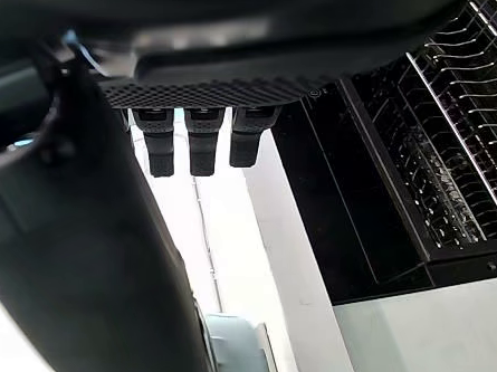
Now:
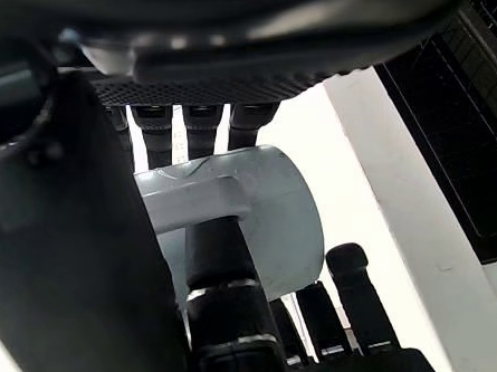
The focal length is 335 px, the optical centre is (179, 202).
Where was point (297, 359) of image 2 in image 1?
hidden
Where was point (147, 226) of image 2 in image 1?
on the gripper
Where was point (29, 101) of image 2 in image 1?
on the gripper
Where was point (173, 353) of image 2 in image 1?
on the gripper
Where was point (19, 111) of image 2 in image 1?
on the gripper
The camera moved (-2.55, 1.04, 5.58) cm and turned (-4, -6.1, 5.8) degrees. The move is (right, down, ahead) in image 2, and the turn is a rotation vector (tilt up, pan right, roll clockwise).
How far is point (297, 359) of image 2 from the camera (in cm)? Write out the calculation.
In image 1: hidden, so can't triangulate
Estimated depth: about 15.9 cm
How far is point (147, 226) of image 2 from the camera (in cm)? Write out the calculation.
In image 1: it moves with the camera, so can't triangulate
Estimated depth: about 6.5 cm
